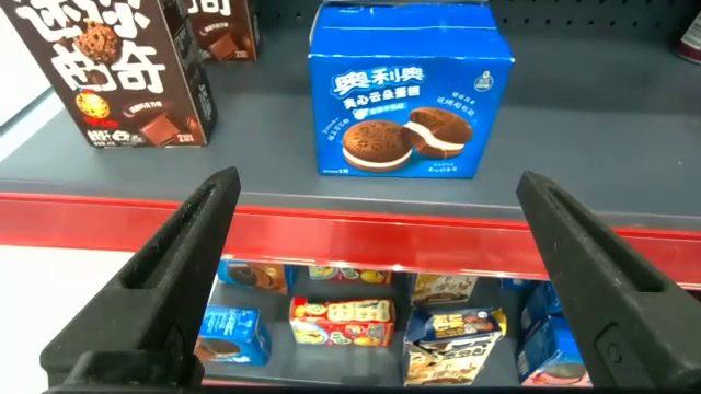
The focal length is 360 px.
Q: Tell me the distance from the camera to the spot at pixel (352,166). I need it in millimeters. A rough figure will do.
A: 249 millimeters
Q: Tell me if the spot at pixel (67,138) is farther away than the spot at pixel (459,67). Write 1 for yes and 0 for no.
A: 1
Q: What distance separates the spot at pixel (383,333) from the camera? I need it in millimeters. A rough figure will do.
A: 536 millimeters
Q: How far is the spot at pixel (352,166) from the spot at pixel (558,117)? I need it in millimeters. A rough figure will do.
A: 190 millimeters
Q: Tell me the distance from the viewpoint to the spot at pixel (429,350). I need it in millimeters. A rough figure will do.
A: 440 millimeters
Q: The spot at pixel (326,181) and the spot at pixel (558,117): which one is nearer to the camera?
A: the spot at pixel (326,181)
